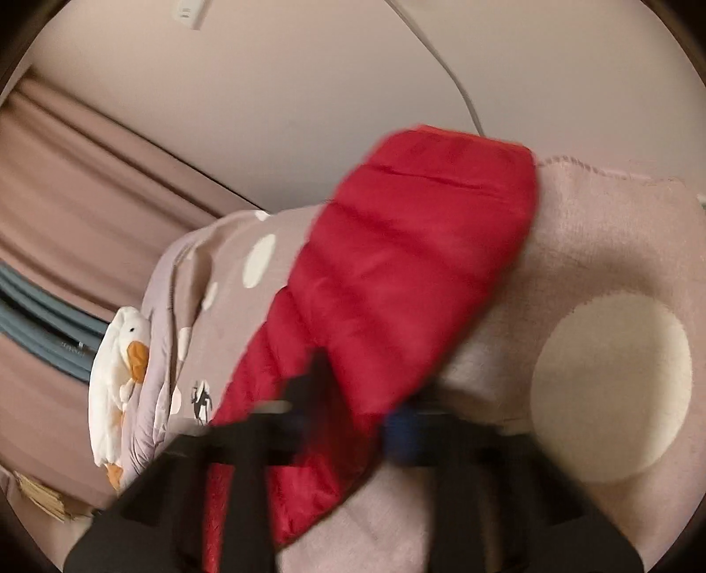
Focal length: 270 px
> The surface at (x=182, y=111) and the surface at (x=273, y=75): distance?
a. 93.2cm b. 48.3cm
b. 48.3cm
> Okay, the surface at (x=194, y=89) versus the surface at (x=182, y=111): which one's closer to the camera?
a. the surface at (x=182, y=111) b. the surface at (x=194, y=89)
b. the surface at (x=194, y=89)
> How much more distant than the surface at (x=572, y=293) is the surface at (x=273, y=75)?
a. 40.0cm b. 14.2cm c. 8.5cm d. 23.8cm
a. 40.0cm
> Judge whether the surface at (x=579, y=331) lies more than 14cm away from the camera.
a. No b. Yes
a. No
